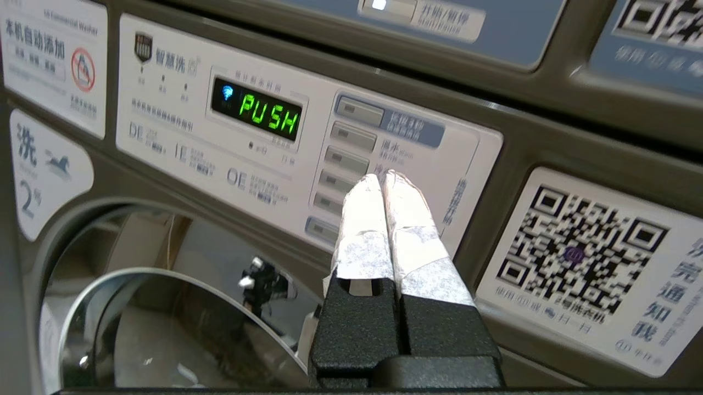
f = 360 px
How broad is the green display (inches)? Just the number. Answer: 0.9
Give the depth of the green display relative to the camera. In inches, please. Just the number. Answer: 9.1
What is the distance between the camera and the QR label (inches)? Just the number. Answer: 7.5
